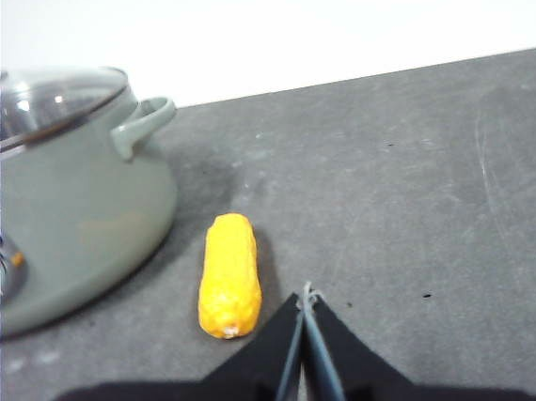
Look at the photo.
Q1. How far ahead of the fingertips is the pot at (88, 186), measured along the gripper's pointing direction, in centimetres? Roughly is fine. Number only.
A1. 18

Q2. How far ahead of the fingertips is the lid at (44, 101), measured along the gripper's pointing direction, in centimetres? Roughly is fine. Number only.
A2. 31

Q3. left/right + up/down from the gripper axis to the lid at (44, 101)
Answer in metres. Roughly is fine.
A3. 0.25 to the left / 0.03 up

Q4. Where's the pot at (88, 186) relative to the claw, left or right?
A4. left

